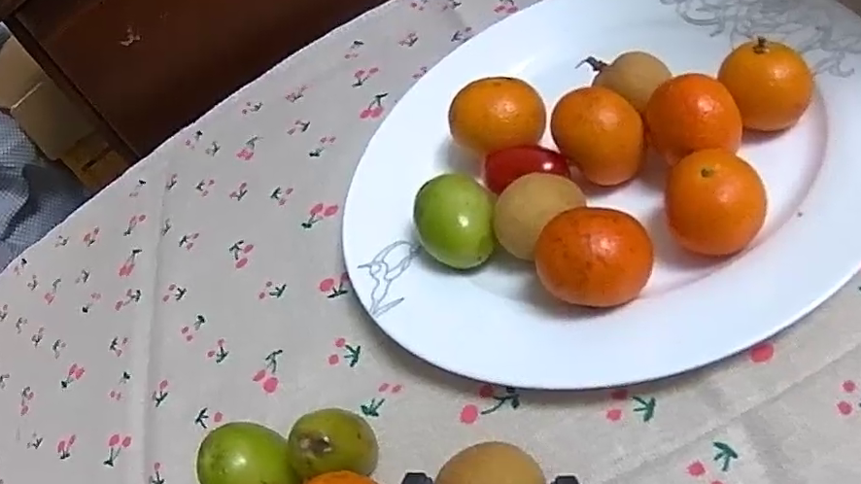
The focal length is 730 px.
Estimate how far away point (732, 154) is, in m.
0.190
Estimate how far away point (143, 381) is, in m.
0.284
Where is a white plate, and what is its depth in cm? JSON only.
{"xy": [839, 175], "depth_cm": 19.2}
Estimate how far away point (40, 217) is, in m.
0.613
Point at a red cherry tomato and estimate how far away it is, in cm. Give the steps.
Location: (504, 166)
Opposite edges: (483, 175), (563, 155)
Size in pixels = sqrt((563 - 483)^2 + (175 - 155)^2) = 82 px
Real size ≈ 2.7 cm
Depth = focal length * real size / size in pixels = 730 * 2.7 / 82 = 24.0 cm
